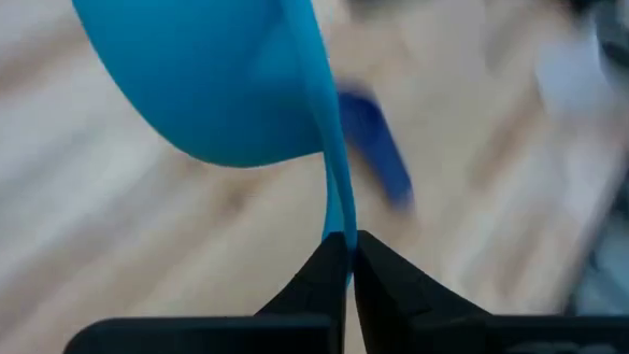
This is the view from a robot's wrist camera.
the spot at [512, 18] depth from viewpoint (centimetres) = 52.3
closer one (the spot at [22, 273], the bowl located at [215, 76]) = bowl located at [215, 76]
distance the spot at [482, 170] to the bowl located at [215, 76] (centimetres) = 39.0
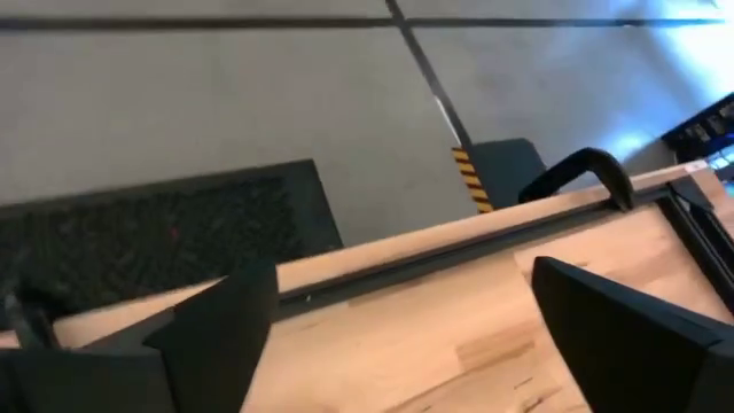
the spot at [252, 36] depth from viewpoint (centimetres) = 142.4
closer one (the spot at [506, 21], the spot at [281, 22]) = spot at [281, 22]
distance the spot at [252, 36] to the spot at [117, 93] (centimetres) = 54.2
